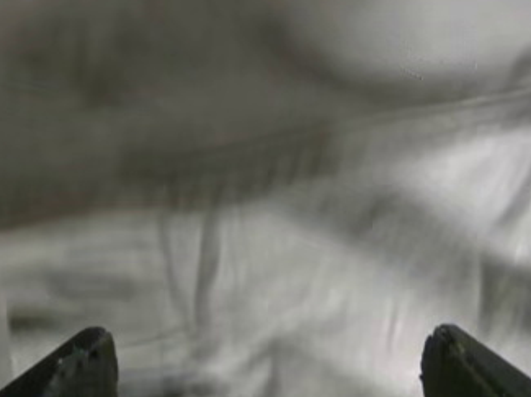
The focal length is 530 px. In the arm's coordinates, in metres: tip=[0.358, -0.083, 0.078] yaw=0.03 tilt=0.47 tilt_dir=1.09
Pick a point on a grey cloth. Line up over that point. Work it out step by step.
Grey cloth: pixel (386, 105)
Where the gripper would land: (206, 252)
Offset right in the image ≈ 0.064 m
Offset up in the image ≈ 0.050 m
Image right, in the arm's axes = (cos(yaw), sin(yaw)) = (cos(0.03), sin(0.03)) = (1.000, 0.030)
Image up, in the arm's axes = (-sin(yaw), cos(yaw)) = (-0.030, 1.000)
Move = offset right × image right + offset up × image up = 0.064 × (1.000, 0.030) + 0.050 × (-0.030, 1.000) = (0.062, 0.052) m
Goal = tip + move = (0.358, -0.083) + (0.062, 0.052) = (0.420, -0.031) m
Length of the move = √(0.062² + 0.052²) = 0.081 m
Lined up before moving (within 0.02 m)? 0.081 ≥ 0.02, so no
